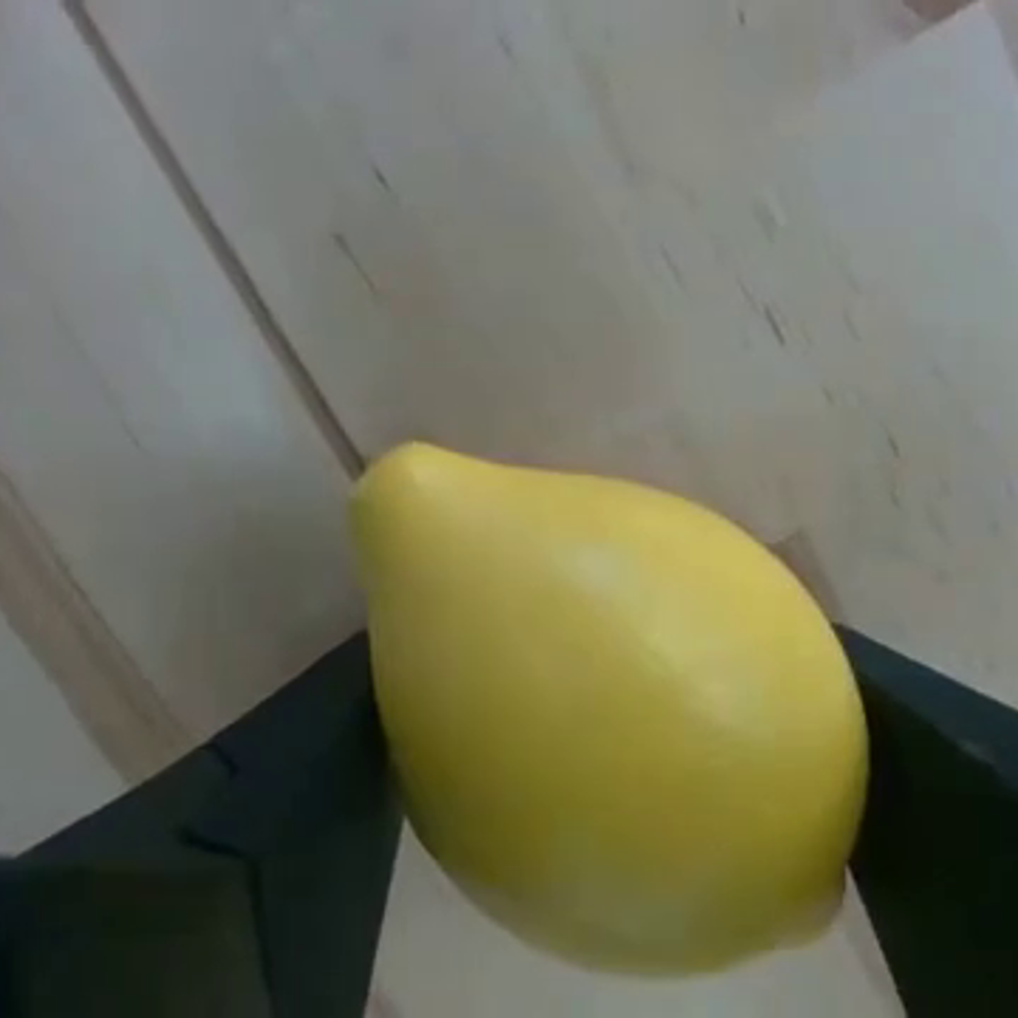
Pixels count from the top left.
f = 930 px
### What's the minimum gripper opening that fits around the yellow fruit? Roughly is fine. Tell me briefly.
Maybe 4 centimetres.

